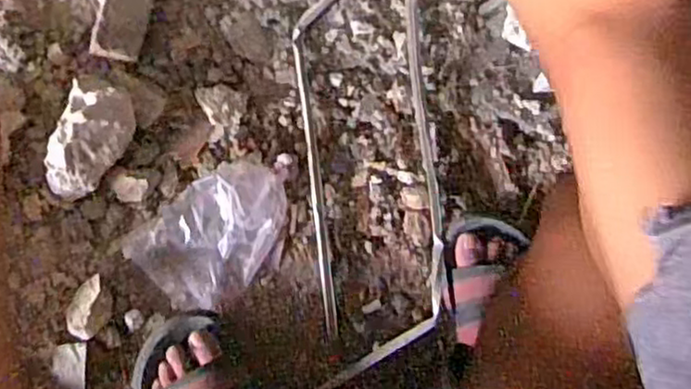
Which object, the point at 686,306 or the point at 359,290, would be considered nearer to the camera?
the point at 686,306

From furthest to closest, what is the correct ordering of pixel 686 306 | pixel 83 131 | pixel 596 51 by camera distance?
pixel 83 131 → pixel 596 51 → pixel 686 306

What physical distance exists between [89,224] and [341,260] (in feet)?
0.824

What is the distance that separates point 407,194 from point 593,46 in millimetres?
431

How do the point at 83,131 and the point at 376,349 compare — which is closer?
the point at 83,131

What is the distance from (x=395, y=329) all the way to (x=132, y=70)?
1.199ft

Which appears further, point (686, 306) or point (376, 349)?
point (376, 349)

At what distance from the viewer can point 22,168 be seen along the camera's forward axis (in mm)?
684

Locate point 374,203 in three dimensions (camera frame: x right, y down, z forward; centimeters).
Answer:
(3.0, 0.9, 71.9)

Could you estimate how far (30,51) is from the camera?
0.694 m

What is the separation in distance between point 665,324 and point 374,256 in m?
0.488

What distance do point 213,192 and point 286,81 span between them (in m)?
0.136

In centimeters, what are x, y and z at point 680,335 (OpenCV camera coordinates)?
(11.0, 4.6, 23.1)

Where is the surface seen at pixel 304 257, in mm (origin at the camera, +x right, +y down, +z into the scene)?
(-42, 64, 711)

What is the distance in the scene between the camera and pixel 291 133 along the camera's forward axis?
707 mm

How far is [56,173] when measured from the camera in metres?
0.646

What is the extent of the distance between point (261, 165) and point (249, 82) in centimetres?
8.7

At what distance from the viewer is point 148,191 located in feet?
2.272

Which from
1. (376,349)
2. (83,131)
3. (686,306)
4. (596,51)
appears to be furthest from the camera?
(376,349)

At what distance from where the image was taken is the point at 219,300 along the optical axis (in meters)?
0.696

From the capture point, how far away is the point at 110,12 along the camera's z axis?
0.680 metres

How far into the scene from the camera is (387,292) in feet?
2.341

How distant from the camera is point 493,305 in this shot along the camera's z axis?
689 millimetres
